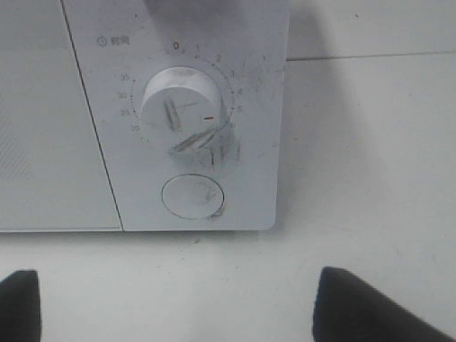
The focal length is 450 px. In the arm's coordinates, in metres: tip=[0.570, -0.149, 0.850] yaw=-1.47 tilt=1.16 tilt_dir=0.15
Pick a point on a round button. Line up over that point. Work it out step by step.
Round button: at (192, 196)
Going straight down, the gripper lands: below the image
Offset right in the image ≈ 0.002 m
Offset up in the image ≈ 0.113 m
Image right, in the arm's axes = (cos(yaw), sin(yaw)) = (cos(-1.47), sin(-1.47)) = (0.101, -0.995)
Image up, in the arm's axes = (-sin(yaw), cos(yaw)) = (0.995, 0.101)
Move = offset right × image right + offset up × image up = 0.002 × (0.101, -0.995) + 0.113 × (0.995, 0.101) = (0.113, 0.009) m
New position = tip + move = (0.570, -0.149) + (0.113, 0.009) = (0.683, -0.140) m
Length of the move = √(0.113² + 0.009²) = 0.113 m
Lined up to begin with (within 0.02 m)? 0.113 ≥ 0.02, so no
